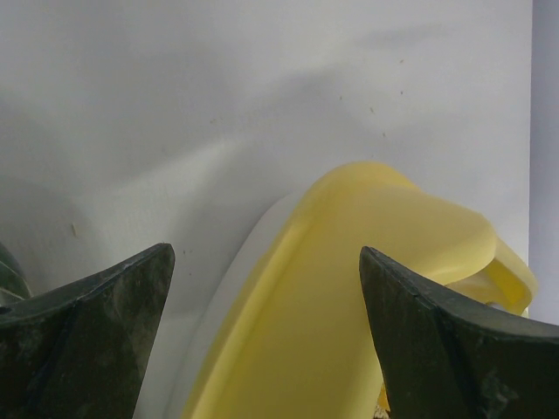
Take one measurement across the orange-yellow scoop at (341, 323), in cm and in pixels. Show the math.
Actual span ≈ 8.5 cm
Opposite edges: (278, 233), (382, 381)
Span in the image = √((382 − 278)² + (381 − 233)²) = 181 px
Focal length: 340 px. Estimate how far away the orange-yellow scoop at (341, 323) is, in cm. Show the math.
Distance = focal length × actual span ÷ span in the image = 340 × 8.5 ÷ 181 = 16.0 cm
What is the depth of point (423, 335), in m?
0.10
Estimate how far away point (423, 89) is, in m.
0.36
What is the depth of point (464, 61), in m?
0.41
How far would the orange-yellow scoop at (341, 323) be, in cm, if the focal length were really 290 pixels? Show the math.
Distance = focal length × actual span ÷ span in the image = 290 × 8.5 ÷ 181 = 13.6 cm
